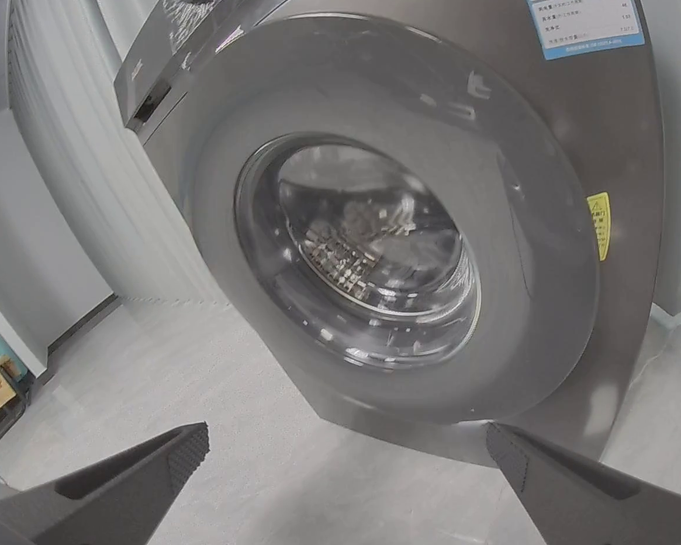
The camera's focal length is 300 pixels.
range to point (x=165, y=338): 1619 mm
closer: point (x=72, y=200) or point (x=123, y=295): point (x=72, y=200)
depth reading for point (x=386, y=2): 163 mm
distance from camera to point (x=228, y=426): 835 mm
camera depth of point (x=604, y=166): 157 mm
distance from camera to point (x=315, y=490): 566 mm
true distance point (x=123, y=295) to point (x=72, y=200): 1190 mm
